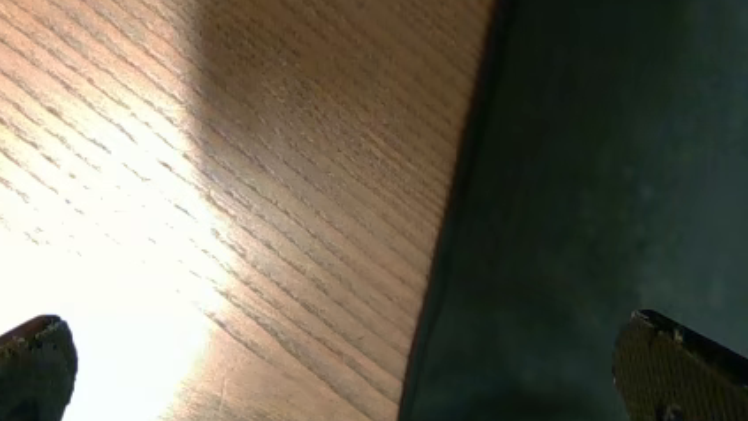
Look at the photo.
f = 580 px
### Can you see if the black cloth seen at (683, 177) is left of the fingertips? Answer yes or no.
no

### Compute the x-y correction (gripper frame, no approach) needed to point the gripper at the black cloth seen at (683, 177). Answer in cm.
The gripper should go 11.8 centimetres right and 2.7 centimetres down.

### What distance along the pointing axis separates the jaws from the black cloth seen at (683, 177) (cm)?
About 10.2 centimetres along the axis.

